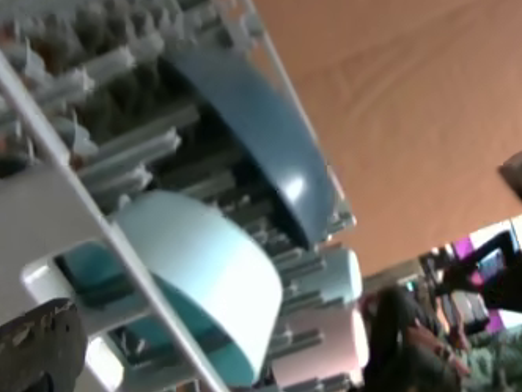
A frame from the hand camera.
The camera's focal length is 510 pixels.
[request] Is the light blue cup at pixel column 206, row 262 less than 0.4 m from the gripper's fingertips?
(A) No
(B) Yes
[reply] B
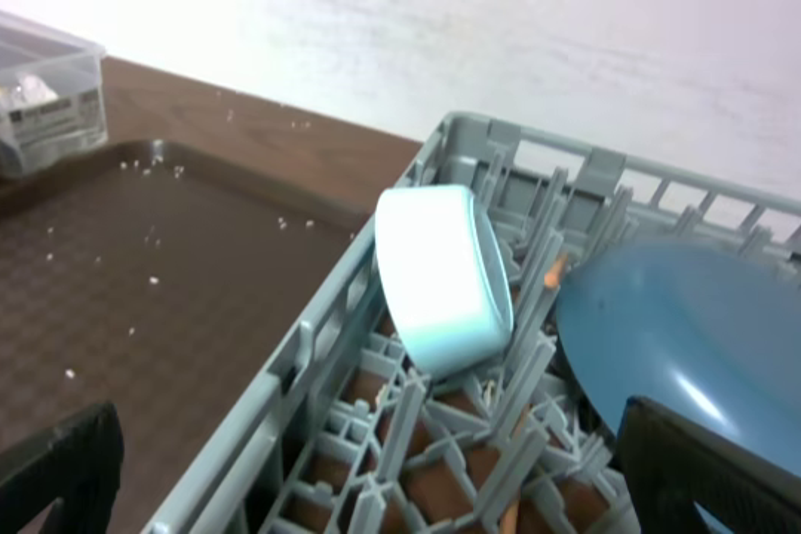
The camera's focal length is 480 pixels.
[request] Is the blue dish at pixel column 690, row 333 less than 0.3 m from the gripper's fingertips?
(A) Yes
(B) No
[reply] A
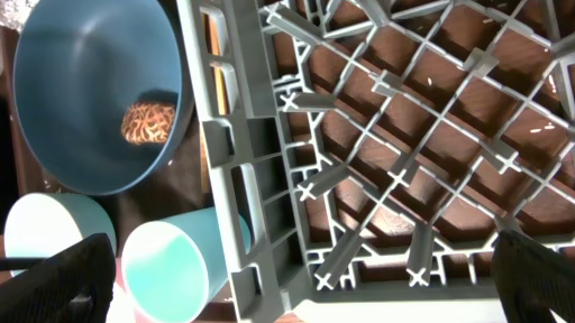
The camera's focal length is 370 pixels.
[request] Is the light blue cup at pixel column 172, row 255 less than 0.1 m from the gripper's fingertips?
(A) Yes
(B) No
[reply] B
